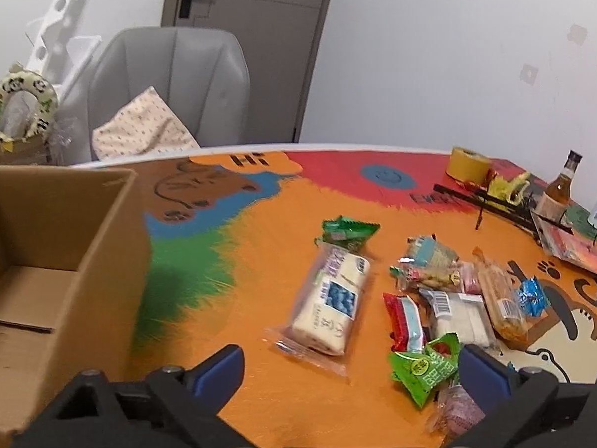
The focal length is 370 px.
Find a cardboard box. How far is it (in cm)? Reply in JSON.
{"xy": [53, 244], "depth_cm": 23.7}
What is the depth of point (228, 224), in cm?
38.3
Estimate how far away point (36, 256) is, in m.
0.237
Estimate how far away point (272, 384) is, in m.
0.242
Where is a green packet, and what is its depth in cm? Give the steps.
Position in the image: (346, 232)
Edge pixels: (321, 224), (368, 239)
Apparent size = sqrt((368 - 321)^2 + (239 - 224)^2) = 49 px
Physical size: about 4.7 cm
Depth = focal length * physical size / apparent size = 370 * 4.7 / 49 = 35.5 cm
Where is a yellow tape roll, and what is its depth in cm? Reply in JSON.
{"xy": [468, 165], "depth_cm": 64.3}
